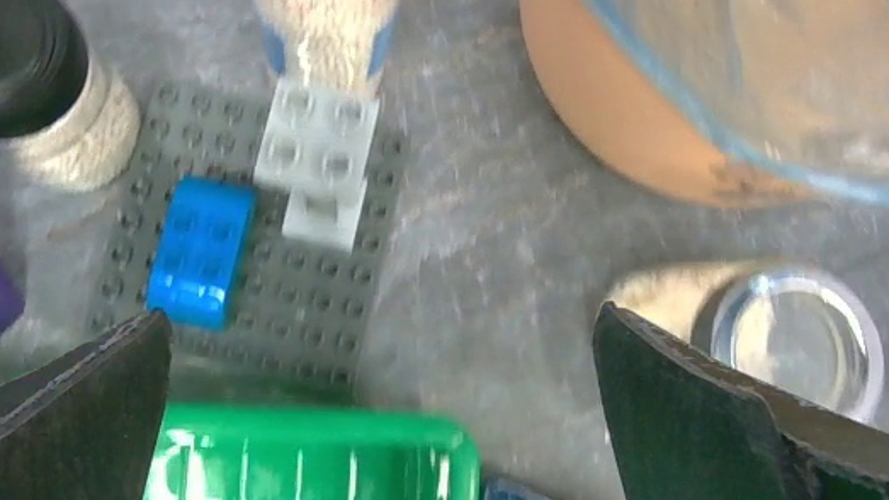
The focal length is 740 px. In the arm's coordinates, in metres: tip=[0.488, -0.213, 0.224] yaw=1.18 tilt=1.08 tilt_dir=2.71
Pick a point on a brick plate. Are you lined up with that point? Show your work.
Brick plate: at (303, 312)
Where the gripper would land if it went straight down: (348, 363)
Gap right in the image ≈ -0.022 m
Gap up in the image ≈ 0.024 m
Image right, in the arm's axes = (cos(yaw), sin(yaw)) = (cos(1.18), sin(1.18)) = (0.381, 0.925)
Image up, in the arm's axes = (-sin(yaw), cos(yaw)) = (-0.925, 0.381)
Move = gap right × image right + gap up × image up = -0.022 × (0.381, 0.925) + 0.024 × (-0.925, 0.381) = (-0.031, -0.011) m
New position = tip + move = (0.488, -0.213) + (-0.031, -0.011) = (0.457, -0.224) m
Length of the move = √((-0.031)² + (-0.011)²) = 0.033 m
Lined up (within 0.02 m)? 0.033 ≥ 0.02, so no
